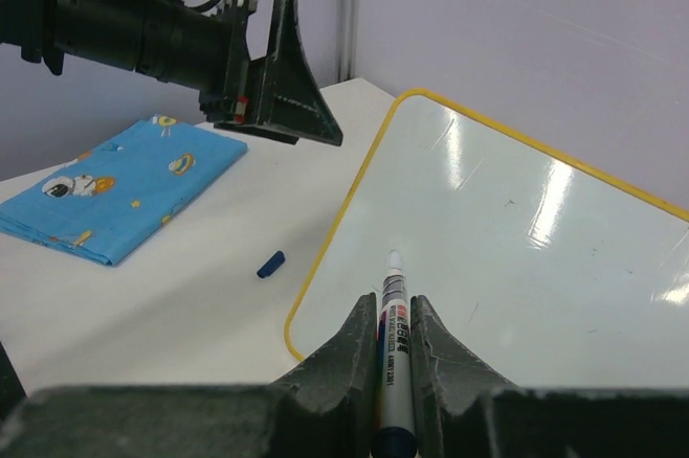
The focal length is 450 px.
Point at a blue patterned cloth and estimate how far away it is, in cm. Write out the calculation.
Pixel: (116, 188)
Edge pixels: (41, 244), (224, 136)
Apparent size = √((224 − 41)² + (244 − 136)²) = 212 px
Physical size ≈ 28.8 cm
Depth = focal length × physical size / apparent size = 450 × 28.8 / 212 = 61.1 cm
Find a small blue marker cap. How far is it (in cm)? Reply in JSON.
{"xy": [271, 265], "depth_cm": 54.4}
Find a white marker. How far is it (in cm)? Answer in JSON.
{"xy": [395, 325], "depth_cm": 13.2}
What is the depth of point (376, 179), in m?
0.400
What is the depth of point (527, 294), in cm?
33.9
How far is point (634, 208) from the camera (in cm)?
30.7
